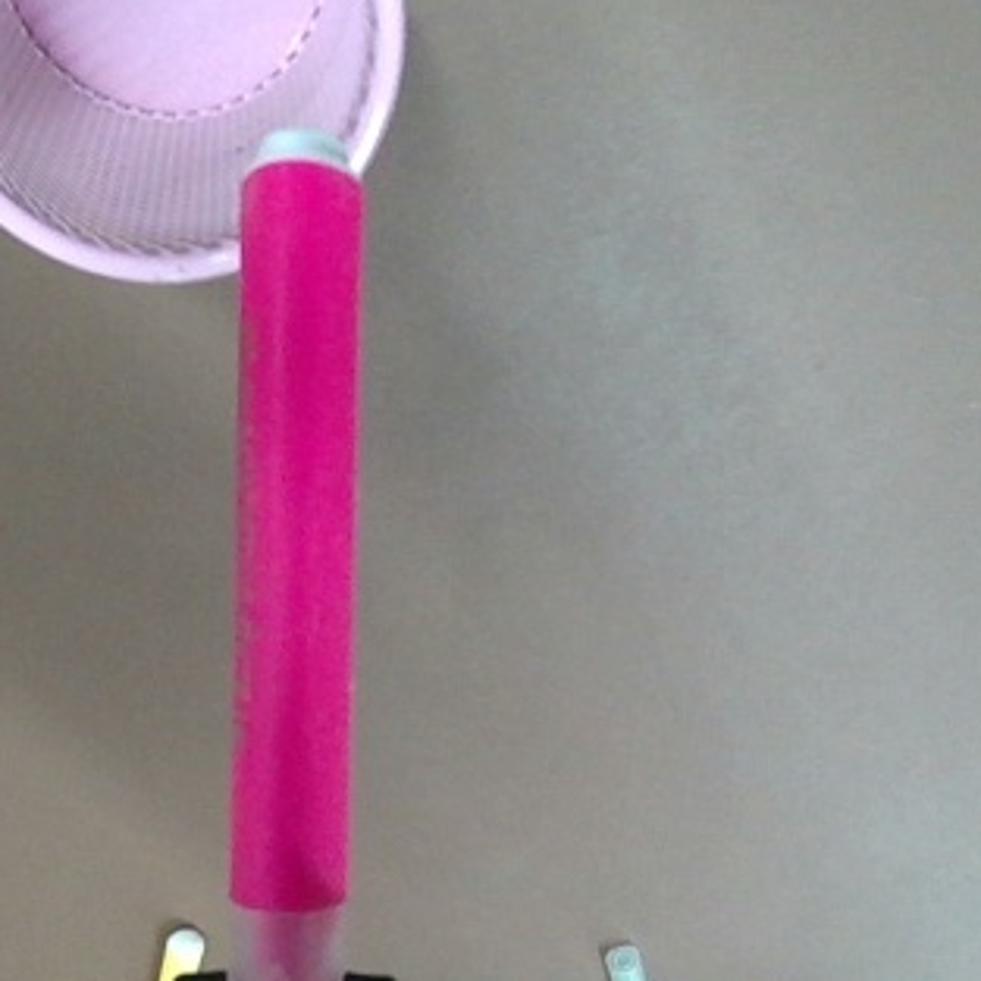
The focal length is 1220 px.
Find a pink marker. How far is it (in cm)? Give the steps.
Position in the image: (302, 192)
Opposite edges: (237, 664), (353, 667)
Span in the image = sqrt((353 - 237)^2 + (667 - 664)^2) = 116 px
Real span: about 1.4 cm
Depth = focal length * real span / span in the image = 1220 * 1.4 / 116 = 14.7 cm
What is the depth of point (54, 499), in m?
0.376
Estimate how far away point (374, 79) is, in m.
0.215
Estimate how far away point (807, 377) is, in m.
0.374
